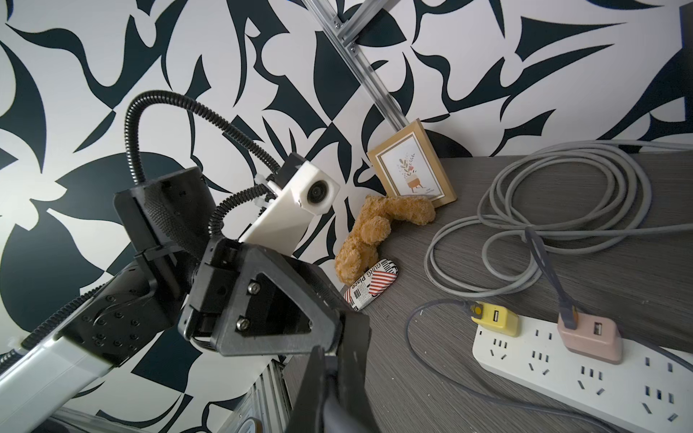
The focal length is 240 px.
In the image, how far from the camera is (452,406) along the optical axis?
0.340 m

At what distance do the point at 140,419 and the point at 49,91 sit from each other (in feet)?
2.241

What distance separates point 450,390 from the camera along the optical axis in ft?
1.155

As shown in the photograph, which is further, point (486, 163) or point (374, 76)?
point (374, 76)

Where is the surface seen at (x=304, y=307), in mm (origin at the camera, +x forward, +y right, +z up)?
(133, -16, -46)

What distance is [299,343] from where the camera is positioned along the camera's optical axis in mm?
128

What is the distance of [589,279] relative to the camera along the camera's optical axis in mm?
314

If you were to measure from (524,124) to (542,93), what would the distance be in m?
0.069

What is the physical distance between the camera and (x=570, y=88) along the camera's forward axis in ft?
1.251

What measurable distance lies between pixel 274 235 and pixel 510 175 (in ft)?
1.661

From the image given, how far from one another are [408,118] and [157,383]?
0.909 m

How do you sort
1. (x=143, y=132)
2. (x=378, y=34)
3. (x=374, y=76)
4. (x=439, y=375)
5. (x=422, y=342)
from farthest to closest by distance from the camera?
1. (x=374, y=76)
2. (x=378, y=34)
3. (x=143, y=132)
4. (x=422, y=342)
5. (x=439, y=375)

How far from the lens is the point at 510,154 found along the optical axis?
547 millimetres

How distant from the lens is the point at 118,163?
486 mm

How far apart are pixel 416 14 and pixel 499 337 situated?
0.522 metres

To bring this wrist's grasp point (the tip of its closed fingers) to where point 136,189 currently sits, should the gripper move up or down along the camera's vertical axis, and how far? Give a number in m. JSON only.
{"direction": "up", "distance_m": 0.072}

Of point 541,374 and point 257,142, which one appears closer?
point 541,374

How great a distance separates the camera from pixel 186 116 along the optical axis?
517 millimetres

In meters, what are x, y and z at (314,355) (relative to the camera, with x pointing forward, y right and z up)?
(0.083, -0.007, -0.043)

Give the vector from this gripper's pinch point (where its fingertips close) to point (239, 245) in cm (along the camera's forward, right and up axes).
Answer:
(7.7, -6.8, 3.3)

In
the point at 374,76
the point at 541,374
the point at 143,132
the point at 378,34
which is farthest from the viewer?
the point at 374,76

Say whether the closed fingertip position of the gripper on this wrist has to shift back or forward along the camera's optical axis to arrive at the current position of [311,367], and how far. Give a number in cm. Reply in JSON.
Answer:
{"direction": "back", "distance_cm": 1.7}

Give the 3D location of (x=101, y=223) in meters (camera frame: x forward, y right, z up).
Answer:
(0.492, -0.471, -0.009)

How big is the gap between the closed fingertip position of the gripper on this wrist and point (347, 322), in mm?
33

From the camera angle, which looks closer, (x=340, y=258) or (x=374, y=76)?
(x=340, y=258)

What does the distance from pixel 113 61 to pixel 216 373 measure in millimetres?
690

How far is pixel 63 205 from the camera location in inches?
18.27
